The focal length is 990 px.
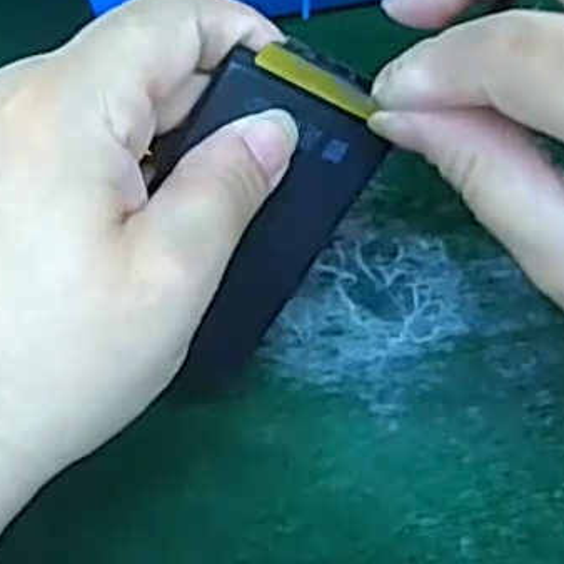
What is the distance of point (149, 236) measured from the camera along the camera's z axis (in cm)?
18.7

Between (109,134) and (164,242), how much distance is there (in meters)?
0.023

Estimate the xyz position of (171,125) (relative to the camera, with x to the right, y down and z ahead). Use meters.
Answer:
(-0.025, -0.034, 0.217)

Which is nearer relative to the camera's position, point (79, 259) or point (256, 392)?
point (79, 259)

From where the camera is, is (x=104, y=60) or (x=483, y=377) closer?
(x=104, y=60)

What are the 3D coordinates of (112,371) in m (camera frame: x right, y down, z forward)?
(-0.031, 0.016, 0.185)

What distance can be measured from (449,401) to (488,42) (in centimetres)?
14.1

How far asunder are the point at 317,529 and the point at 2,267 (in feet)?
0.471

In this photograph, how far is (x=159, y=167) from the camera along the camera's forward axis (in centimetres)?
21.0

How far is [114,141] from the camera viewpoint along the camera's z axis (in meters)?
0.187

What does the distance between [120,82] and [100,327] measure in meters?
0.047

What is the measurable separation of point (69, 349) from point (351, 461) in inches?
5.17

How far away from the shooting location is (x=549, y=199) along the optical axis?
0.641ft

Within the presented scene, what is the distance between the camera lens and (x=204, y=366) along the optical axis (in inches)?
11.67

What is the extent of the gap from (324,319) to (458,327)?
0.133 feet

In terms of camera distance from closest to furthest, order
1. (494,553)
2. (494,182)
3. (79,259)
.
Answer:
(79,259) → (494,182) → (494,553)

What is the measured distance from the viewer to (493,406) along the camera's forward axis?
0.971ft

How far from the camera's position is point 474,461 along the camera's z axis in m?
0.291

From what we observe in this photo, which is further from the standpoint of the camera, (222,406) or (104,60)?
(222,406)

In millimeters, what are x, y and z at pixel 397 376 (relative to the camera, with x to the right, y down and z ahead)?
(35, 28, 298)

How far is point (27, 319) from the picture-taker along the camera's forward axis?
0.177 m

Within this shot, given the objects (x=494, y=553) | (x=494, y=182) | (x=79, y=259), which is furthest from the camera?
(x=494, y=553)

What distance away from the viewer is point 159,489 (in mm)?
287
